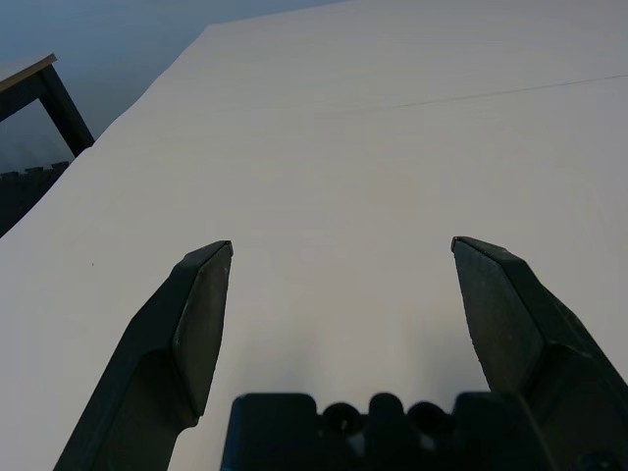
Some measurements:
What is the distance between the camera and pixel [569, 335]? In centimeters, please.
Maybe 7 cm.

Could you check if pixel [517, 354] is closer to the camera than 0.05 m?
No.

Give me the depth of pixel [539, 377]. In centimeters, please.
I'd estimate 8 cm.

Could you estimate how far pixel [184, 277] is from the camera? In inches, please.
About 4 in.

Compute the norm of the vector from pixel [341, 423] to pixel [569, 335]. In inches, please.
Somewhere around 2 in.

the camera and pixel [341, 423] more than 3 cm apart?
Yes.

